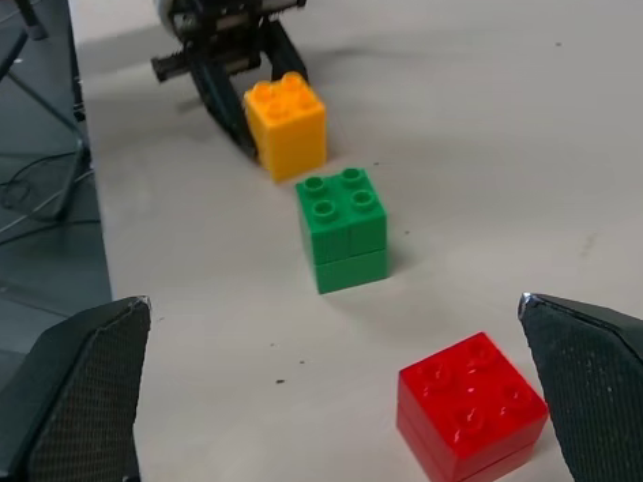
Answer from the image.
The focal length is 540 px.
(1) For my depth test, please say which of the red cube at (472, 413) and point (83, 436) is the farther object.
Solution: red cube at (472, 413)
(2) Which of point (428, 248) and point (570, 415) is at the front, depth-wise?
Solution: point (570, 415)
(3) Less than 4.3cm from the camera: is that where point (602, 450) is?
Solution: No
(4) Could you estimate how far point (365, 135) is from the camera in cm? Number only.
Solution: 29.7
